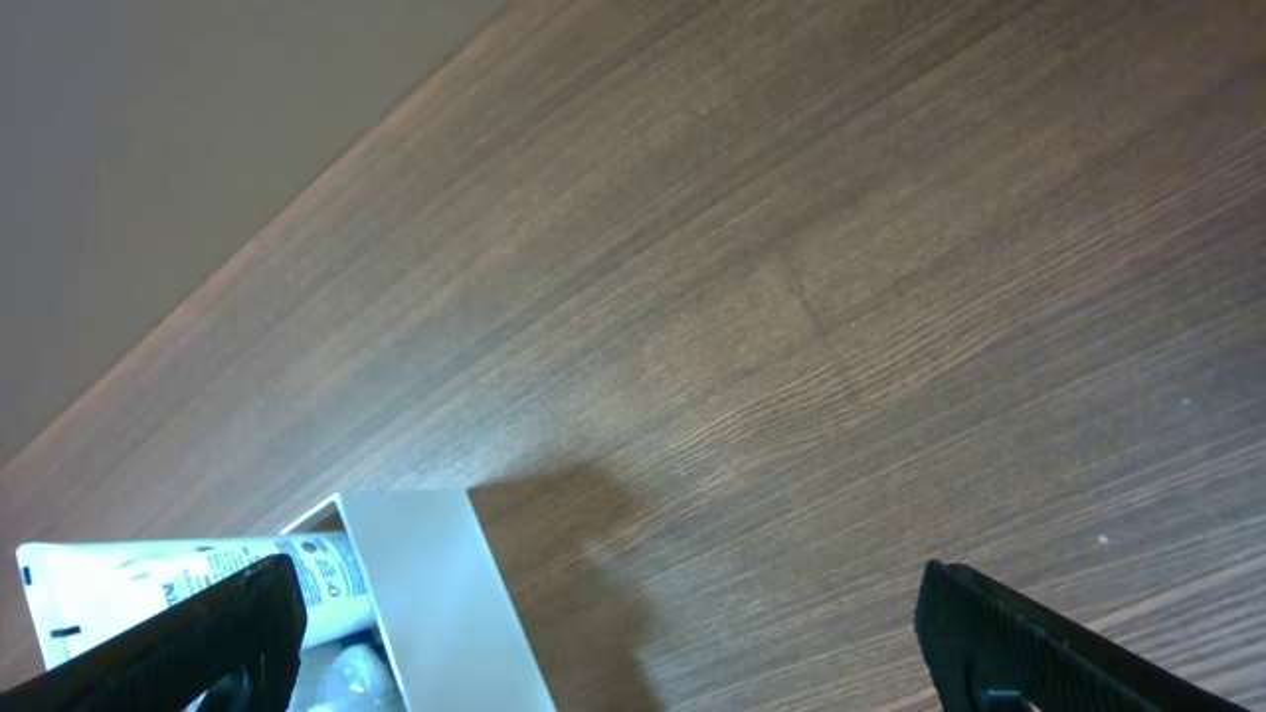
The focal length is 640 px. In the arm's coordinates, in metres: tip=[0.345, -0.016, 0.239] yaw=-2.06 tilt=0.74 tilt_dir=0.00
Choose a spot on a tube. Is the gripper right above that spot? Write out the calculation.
Tube: at (99, 586)
Where the gripper would land: (827, 521)
Offset right in the image ~ -0.238 m
Offset up in the image ~ -0.023 m
Image right, in the arm's axes = (cos(yaw), sin(yaw)) = (cos(-2.06), sin(-2.06)) = (-0.470, -0.883)
Image up, in the arm's axes = (-sin(yaw), cos(yaw)) = (0.883, -0.470)
Move = offset right * image right + offset up * image up = -0.238 * (-0.470, -0.883) + (-0.023) * (0.883, -0.470) = (0.092, 0.221) m
Goal = tip + move = (0.345, -0.016) + (0.092, 0.221) = (0.437, 0.205) m
Distance to move = sqrt(0.092**2 + 0.221**2) = 0.239 m
Lined up (within 0.02 m)? 0.239 >= 0.02, so no
